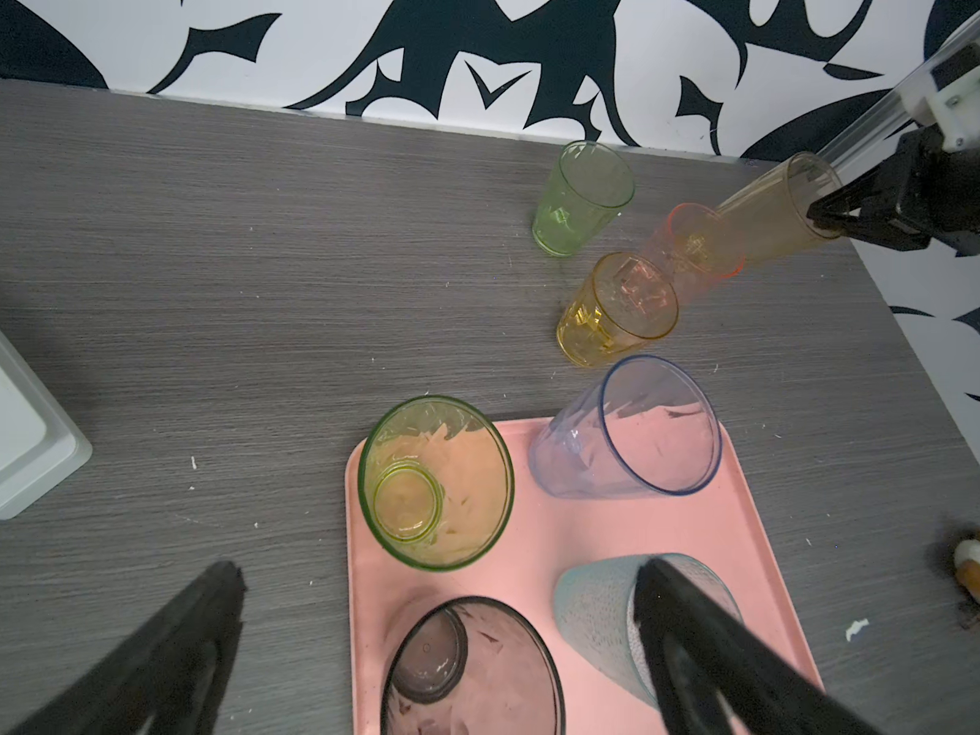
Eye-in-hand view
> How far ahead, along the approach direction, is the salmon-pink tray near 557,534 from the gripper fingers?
18.9cm
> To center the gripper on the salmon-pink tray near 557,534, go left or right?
right
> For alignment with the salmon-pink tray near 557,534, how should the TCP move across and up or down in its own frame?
right 10.8cm, down 20.5cm
